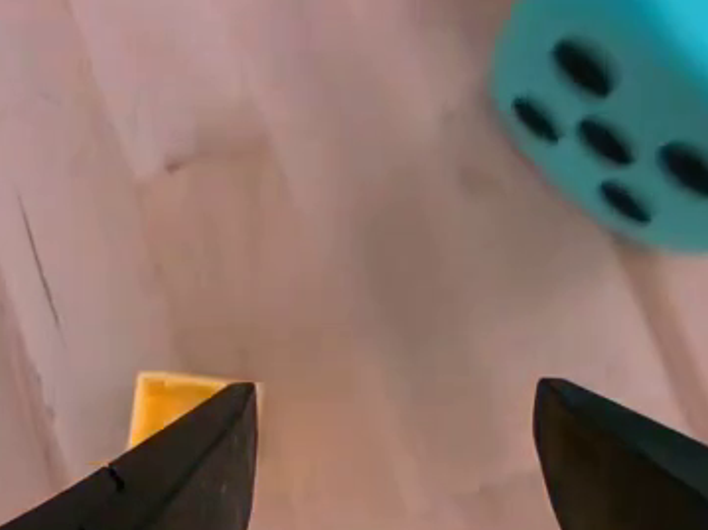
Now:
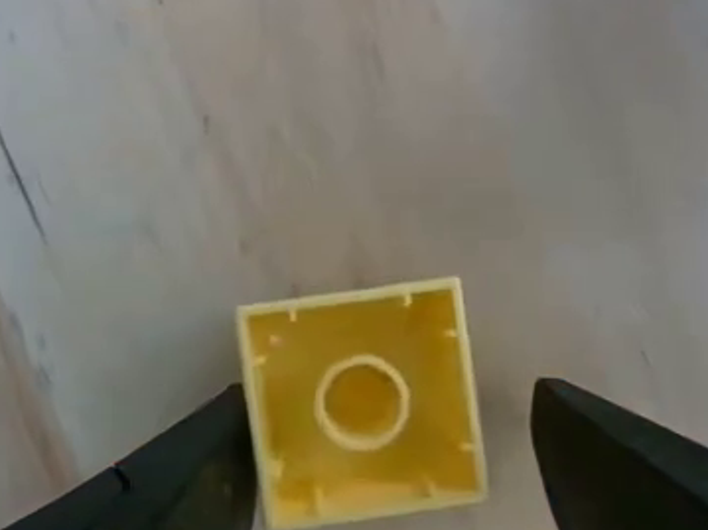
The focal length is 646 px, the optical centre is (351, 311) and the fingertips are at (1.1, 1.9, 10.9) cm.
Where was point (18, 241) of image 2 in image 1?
[46, 330]
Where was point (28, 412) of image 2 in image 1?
[39, 432]
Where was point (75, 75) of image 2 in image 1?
[87, 238]
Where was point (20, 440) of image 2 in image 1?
[32, 449]
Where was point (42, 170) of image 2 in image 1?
[64, 292]
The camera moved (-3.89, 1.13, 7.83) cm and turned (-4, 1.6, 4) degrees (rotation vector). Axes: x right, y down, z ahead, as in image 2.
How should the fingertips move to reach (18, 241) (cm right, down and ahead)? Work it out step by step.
Match in image 1: (46, 330)
Lens distortion: small
Without the rotation = (46, 330) rotated by (4, -1.6, -4) degrees = (24, 307)
Shift in y = 307 - 241 = 66 px
Pixels from centre = 307 - 311 = -4 px
Depth = (focal length · move down - pixels from centre · move ahead) / shift = (646 · 1.13 - (-4) · 7.83) / 66 = (729.98 - (-31.32)) / 66 = 761.3 / 66 = 11.5 cm
Right of the camera = (x - centre x) · depth / focal length = (18 - 351) · 11.5 / 646 = -5.9 cm
Down from the camera = (y - centre y) · depth / focal length = (241 - 311) · 11.5 / 646 = -1.2 cm
Offset = (right, down, depth) - fingertips = (-5.9, -1.2, 11.5) - (1.1, 1.9, 10.9) = (-7.0, -3.1, 0.6) cm
If I closed now, would that point be between the fingertips? no
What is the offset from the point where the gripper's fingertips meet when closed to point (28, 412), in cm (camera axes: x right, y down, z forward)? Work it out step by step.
Match in image 1: (39, 432)
Lens distortion: small
Without the rotation = (39, 432) rotated by (4, -1.6, -4) degrees = (28, 409)
Shift in y = 409 - 412 = -3 px, too small to triangulate
Estimated depth ≈ 11.2 cm
Right of the camera = (x - centre x) · depth / focal length = (28 - 351) · 11.2 / 646 = -5.6 cm
Down from the camera = (y - centre y) · depth / focal length = (412 - 311) · 11.2 / 646 = 1.8 cm
Offset = (right, down, depth) - fingertips = (-5.6, 1.8, 11.2) - (1.1, 1.9, 10.9) = (-6.7, -0.1, 0.3) cm
If I closed now, would that point be between the fingertips? no
